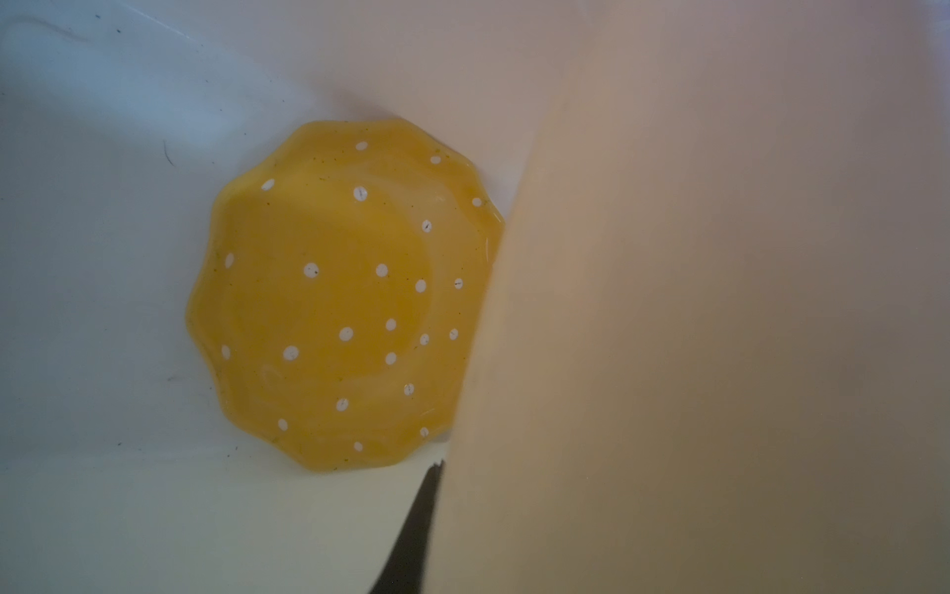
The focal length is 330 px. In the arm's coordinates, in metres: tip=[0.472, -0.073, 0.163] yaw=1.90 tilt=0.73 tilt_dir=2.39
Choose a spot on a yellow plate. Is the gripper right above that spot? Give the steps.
Yellow plate: pixel (334, 306)
Spot straight below the gripper: (326, 355)
Error right in the picture ≈ 0.007 m
Error up in the picture ≈ 0.027 m
Picture right, in the arm's axes = (cos(yaw), sin(yaw)) = (cos(1.90), sin(1.90)) = (-0.323, 0.946)
Picture up, in the arm's axes = (-sin(yaw), cos(yaw)) = (-0.946, -0.323)
Move = error right × picture right + error up × picture up = 0.007 × (-0.323, 0.946) + 0.027 × (-0.946, -0.323) = (-0.028, -0.002) m
Goal = tip + move = (0.472, -0.073) + (-0.028, -0.002) = (0.444, -0.075) m
Distance to move = √((-0.028)² + (-0.002)²) = 0.028 m
Lined up (within 0.02 m)? 0.028 ≥ 0.02, so no
